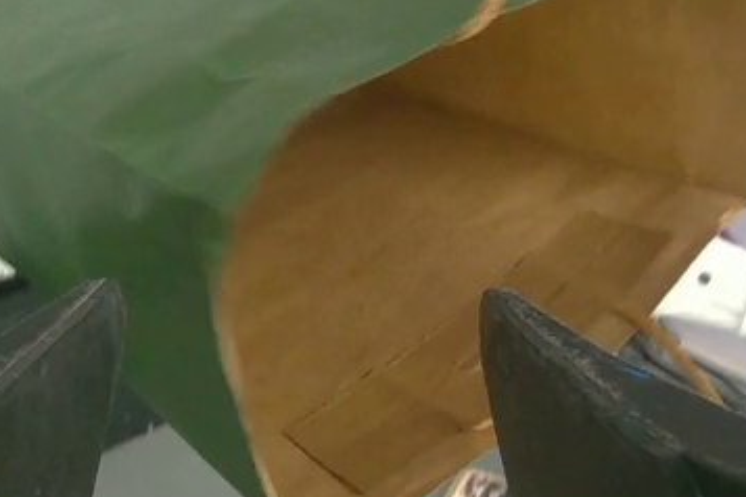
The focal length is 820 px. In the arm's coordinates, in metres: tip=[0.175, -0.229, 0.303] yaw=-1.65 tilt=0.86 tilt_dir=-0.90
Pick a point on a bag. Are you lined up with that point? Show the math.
Bag: pixel (222, 111)
Going straight down, the gripper lands at: (179, 236)
Error right in the picture ≈ 0.021 m
Error up in the picture ≈ 0.022 m
Picture right, in the arm's axes = (cos(yaw), sin(yaw)) = (cos(-1.65), sin(-1.65)) = (-0.079, -0.997)
Picture up, in the arm's axes = (-sin(yaw), cos(yaw)) = (0.997, -0.079)
Move = error right × picture right + error up × picture up = 0.021 × (-0.079, -0.997) + 0.022 × (0.997, -0.079) = (0.020, -0.023) m
Goal = tip + move = (0.175, -0.229) + (0.020, -0.023) = (0.195, -0.252) m
Distance to move = √(0.020² + (-0.023)²) = 0.030 m
Lined up (within 0.02 m)? 0.030 ≥ 0.02, so no
